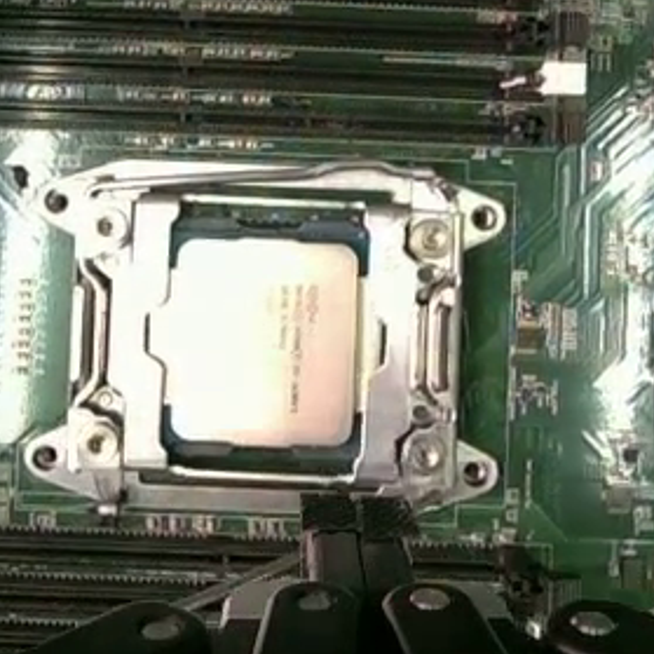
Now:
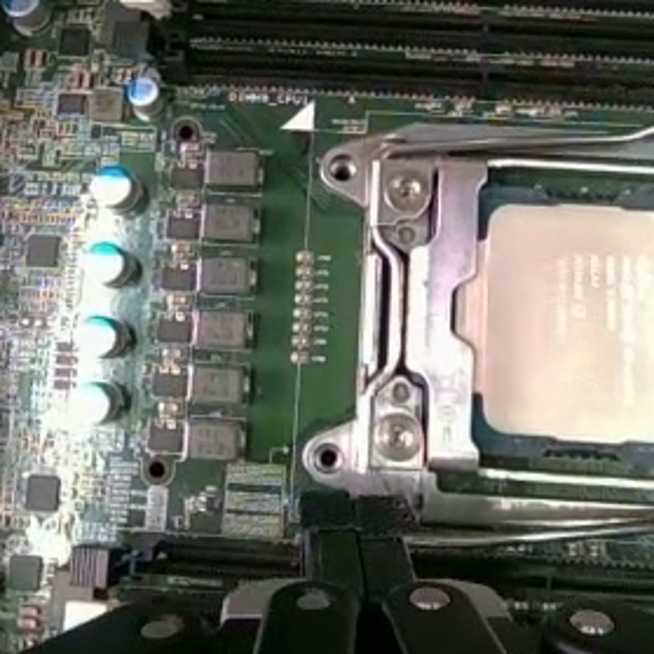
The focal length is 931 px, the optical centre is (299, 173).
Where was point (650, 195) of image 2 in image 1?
[328, 225]
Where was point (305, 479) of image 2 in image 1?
[27, 474]
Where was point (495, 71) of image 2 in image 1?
[195, 109]
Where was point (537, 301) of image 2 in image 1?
[220, 324]
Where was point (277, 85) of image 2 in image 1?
out of view
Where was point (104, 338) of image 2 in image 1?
out of view
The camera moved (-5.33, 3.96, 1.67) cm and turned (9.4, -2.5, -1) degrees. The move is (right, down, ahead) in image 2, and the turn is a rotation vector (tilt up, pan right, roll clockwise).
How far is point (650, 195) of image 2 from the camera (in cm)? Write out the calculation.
Same point in image 1: (328, 225)
Lens distortion: small
Corrected for the turn = (328, 225) rotated by (-9.4, 2.5, 1) degrees = (368, 382)
Shift in x = 368 - 650 = -282 px
Pixels from centre = 368 - 299 = 69 px
Depth = (focal length × move right - pixels from centre × move ahead) / shift = (931 × (-5.33) - 69 × 1.67) / (-282) = (-4962.23 - 115.23) / (-282) = -5077.46 / (-282) = 18.0 cm
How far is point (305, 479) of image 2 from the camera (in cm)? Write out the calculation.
Same point in image 1: (27, 474)
Lens distortion: small
Corrected for the turn = (27, 474) rotated by (-9.4, 2.5, 1) degrees = (46, 644)
Shift in x = 46 - 305 = -259 px
Pixels from centre = 46 - 299 = -253 px
Depth = (focal length × move right - pixels from centre × move ahead) / shift = (931 × (-5.33) - (-253) × 1.67) / (-259) = (-4962.23 - (-422.51)) / (-259) = -4539.72 / (-259) = 17.5 cm
